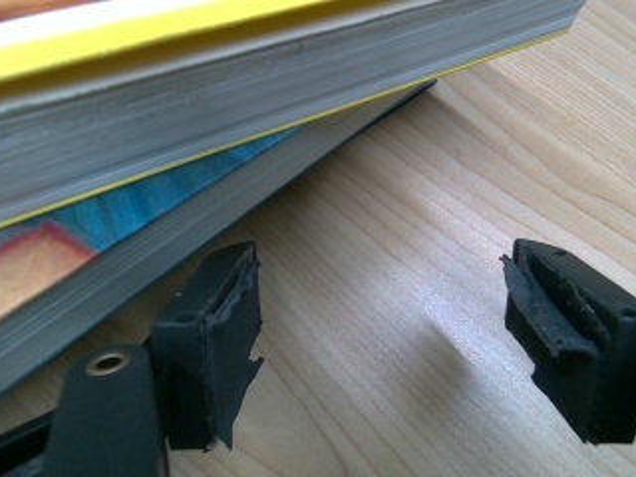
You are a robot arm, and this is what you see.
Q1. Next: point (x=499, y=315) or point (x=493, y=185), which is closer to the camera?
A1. point (x=499, y=315)

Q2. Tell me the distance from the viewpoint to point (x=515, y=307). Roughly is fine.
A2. roughly 3 inches

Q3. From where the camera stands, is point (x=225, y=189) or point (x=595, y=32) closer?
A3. point (x=225, y=189)

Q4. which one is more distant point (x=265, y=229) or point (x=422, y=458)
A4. point (x=265, y=229)

